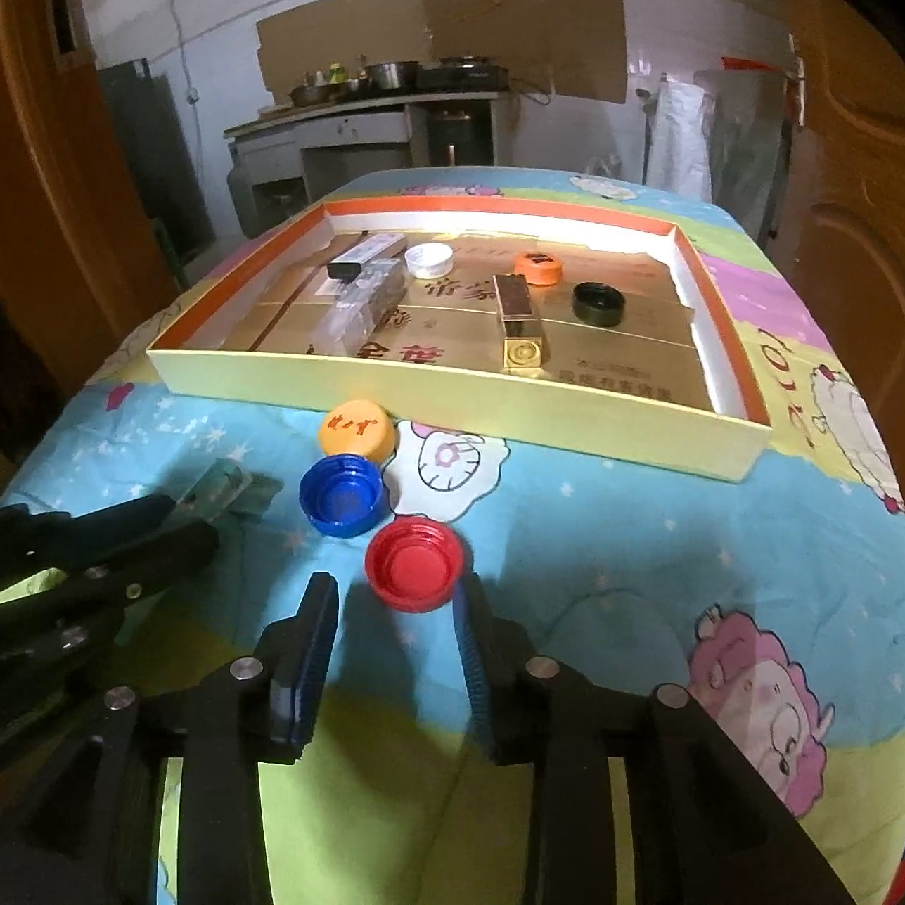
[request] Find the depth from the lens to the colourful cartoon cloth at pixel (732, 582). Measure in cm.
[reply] 11.6 cm
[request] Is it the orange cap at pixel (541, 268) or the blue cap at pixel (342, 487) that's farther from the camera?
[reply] The orange cap
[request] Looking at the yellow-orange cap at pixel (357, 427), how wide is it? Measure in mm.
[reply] 31 mm
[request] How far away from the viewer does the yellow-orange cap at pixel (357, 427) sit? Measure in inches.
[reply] 6.6 in
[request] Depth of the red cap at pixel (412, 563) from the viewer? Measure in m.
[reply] 0.136 m
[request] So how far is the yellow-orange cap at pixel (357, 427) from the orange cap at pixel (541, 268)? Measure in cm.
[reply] 15.4 cm
